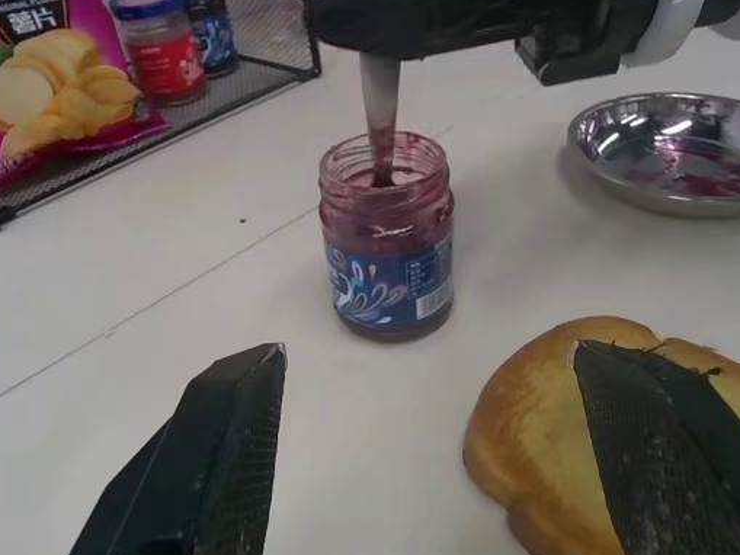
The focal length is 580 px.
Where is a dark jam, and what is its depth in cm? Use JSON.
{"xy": [388, 234], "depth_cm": 21.6}
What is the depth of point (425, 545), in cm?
18.8
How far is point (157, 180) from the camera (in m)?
0.392
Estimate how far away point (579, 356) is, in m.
0.109
